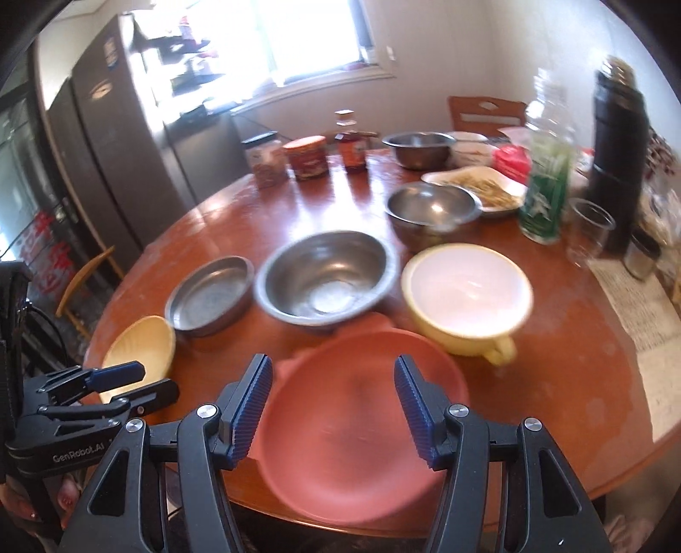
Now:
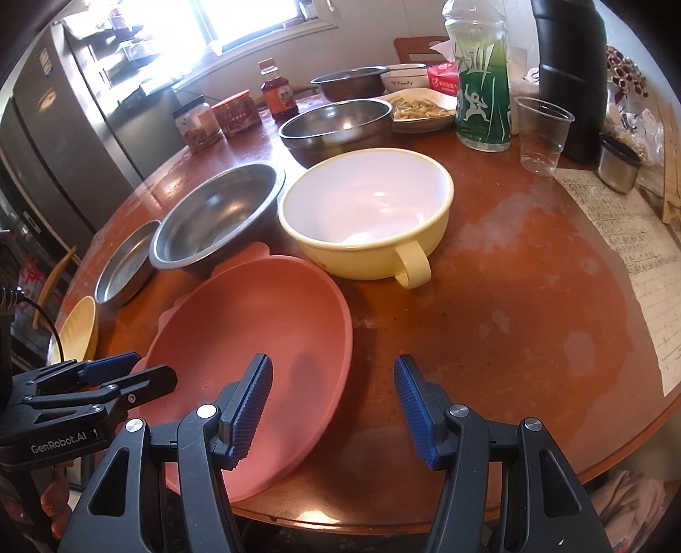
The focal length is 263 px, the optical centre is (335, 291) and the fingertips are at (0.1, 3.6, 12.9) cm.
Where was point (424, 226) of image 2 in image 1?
[516, 327]
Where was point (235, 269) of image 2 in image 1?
[364, 335]
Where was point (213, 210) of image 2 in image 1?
[316, 265]
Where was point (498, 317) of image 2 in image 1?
[545, 386]
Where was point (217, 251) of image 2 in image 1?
[347, 317]
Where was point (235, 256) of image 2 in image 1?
[358, 322]
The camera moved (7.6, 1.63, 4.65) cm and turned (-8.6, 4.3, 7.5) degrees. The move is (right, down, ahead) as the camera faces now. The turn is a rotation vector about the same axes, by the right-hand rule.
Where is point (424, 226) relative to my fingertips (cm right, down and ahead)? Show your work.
Same point in image 1: (516, 327)
Lens distortion: too large to triangulate
Estimated depth ~ 12.2 cm
Right of the camera ~ 4.4 cm
Down from the camera ~ -3.2 cm
From the fingertips = (right, down, depth) - fingertips = (4.4, -3.2, 12.2) - (0.1, 3.6, 12.9) = (4.3, -6.8, -0.7) cm
If I closed now, would that point be between the fingertips? no
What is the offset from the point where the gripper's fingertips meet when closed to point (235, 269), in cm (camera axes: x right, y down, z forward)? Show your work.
Same point in image 1: (364, 335)
Lens distortion: small
With the camera's turn undone = (364, 335) rotated by (8.6, -4.3, -7.5) degrees = (347, 292)
Parallax in x = 347 - 235 = 112 px
Pixels from centre = 347 - 335 = 12 px
Depth = (focal length * move right - pixels from centre * move ahead) / parallax = (263 * 7.6 - 12 * 4.65) / 112 = (1998.8 - 55.8) / 112 = 1943 / 112 = 17.3 cm
Right of the camera ~ -7.0 cm
Down from the camera ~ -1.5 cm
From the fingertips = (right, down, depth) - fingertips = (-7.0, -1.5, 17.3) - (0.1, 3.6, 12.9) = (-7.1, -5.1, 4.4) cm
If I closed now, would that point be between the fingertips? no
